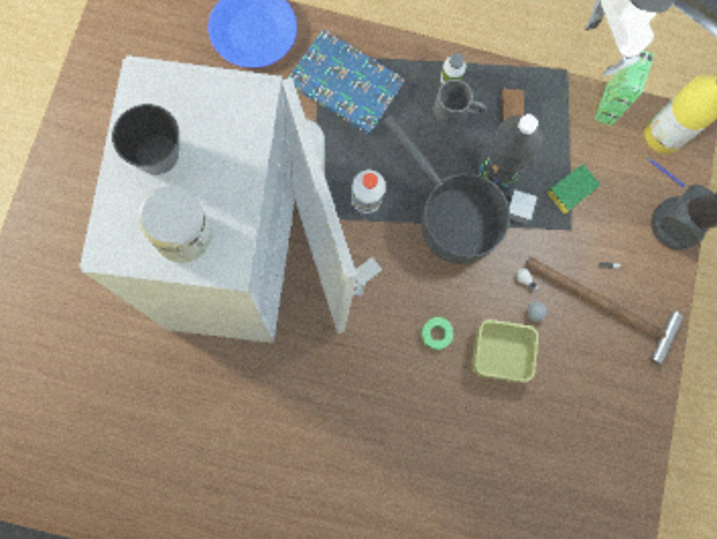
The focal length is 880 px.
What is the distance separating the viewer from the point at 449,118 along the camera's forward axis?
1.828 metres

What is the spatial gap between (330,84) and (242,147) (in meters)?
0.714

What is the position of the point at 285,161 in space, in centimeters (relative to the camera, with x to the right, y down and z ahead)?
(-12.5, -18.4, 150.1)

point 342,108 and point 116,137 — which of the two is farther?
point 342,108

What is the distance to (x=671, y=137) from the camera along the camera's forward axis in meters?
1.786

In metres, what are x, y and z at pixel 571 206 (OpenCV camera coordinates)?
(0.441, -0.130, 1.802)

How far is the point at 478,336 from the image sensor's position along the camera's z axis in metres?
1.746

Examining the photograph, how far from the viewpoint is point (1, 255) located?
1778 mm

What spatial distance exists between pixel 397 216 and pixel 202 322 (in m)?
0.485

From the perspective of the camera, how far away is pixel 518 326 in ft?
5.726

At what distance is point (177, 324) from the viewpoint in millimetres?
1637

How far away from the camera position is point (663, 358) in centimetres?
176.9

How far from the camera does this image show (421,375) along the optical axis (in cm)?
176.7

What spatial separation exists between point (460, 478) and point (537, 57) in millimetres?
1460

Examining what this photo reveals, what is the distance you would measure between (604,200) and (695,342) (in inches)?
35.09

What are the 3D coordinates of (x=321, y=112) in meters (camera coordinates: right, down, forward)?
(-0.078, -0.332, 1.857)

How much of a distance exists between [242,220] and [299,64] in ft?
2.583

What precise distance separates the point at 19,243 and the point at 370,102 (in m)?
0.765

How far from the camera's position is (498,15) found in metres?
2.695
